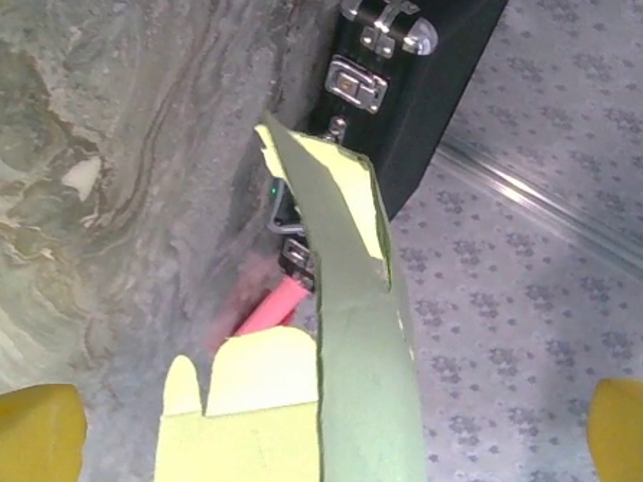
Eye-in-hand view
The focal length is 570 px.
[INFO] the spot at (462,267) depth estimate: 35.3 in
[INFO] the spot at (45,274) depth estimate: 9.7 in
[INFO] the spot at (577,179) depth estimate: 32.2 in
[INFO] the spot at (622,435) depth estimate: 3.3 in
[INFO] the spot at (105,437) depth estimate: 16.9 in
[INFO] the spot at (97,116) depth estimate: 8.4 in
